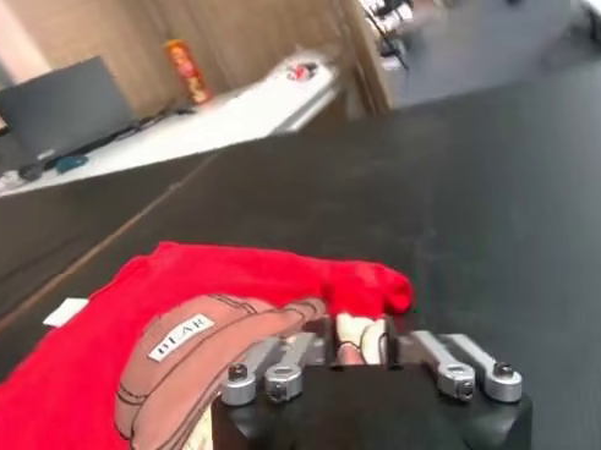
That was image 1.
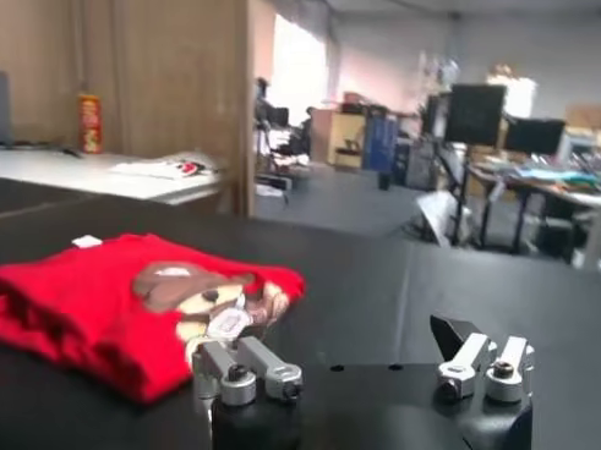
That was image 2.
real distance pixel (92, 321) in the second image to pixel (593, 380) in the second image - 46 cm
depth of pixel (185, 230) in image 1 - 50 cm
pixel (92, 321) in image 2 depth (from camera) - 34 cm
